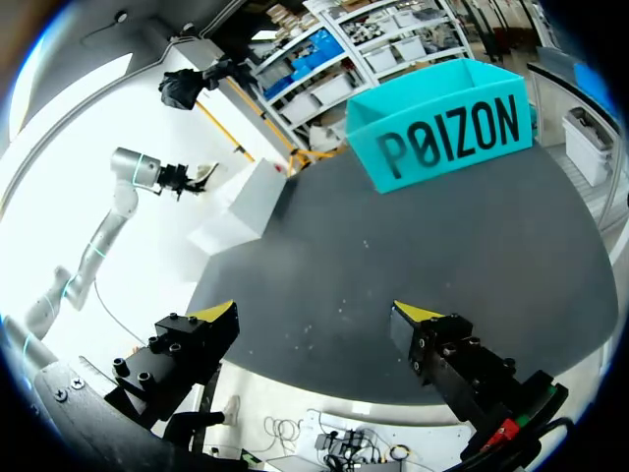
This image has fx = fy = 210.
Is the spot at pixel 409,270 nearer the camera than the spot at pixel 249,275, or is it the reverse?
spot at pixel 409,270

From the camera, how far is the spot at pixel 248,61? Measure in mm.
1889

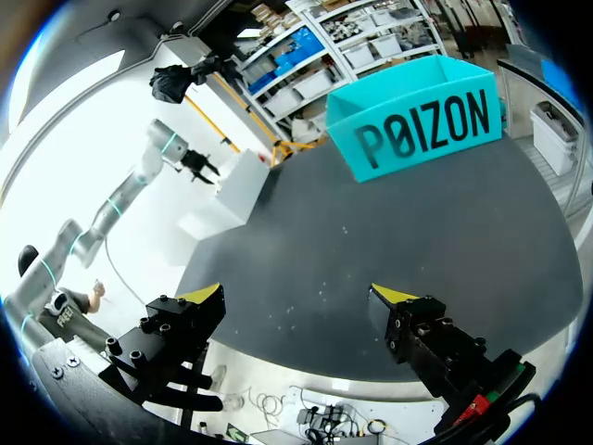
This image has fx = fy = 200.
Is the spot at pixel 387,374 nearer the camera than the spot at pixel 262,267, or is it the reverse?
spot at pixel 387,374

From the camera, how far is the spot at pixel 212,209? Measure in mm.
617

